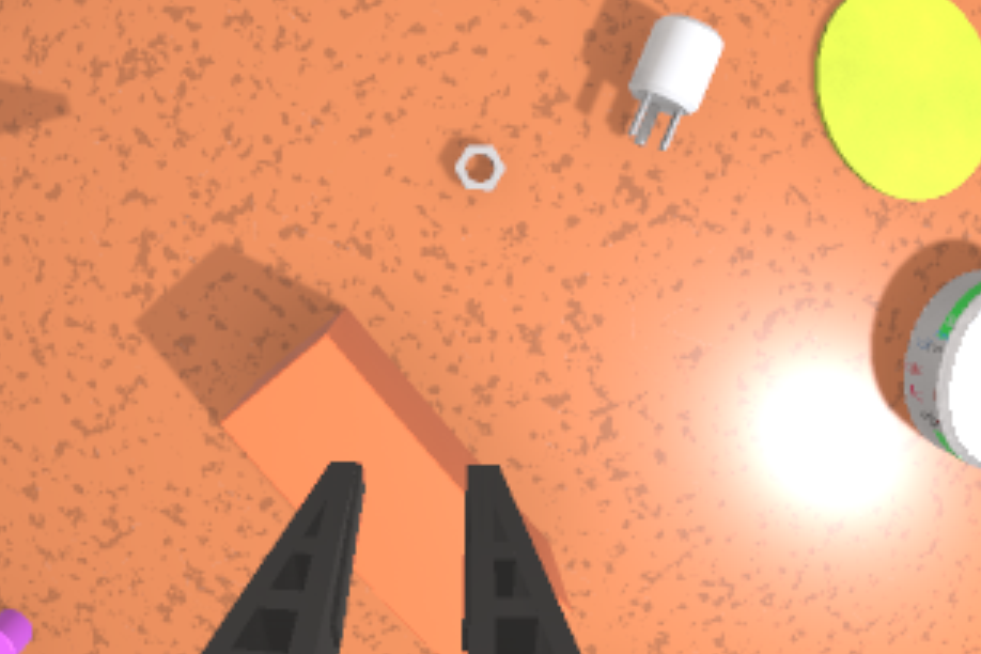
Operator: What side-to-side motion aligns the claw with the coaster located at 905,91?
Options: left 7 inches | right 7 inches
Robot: right 7 inches
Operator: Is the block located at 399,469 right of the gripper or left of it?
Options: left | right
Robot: left
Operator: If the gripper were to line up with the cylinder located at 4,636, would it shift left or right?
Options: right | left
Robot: left
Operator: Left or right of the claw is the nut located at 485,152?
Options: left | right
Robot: right
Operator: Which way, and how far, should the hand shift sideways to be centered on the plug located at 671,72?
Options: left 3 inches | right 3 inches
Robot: right 3 inches
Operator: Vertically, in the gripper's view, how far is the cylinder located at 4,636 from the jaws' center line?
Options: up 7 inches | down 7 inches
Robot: down 7 inches
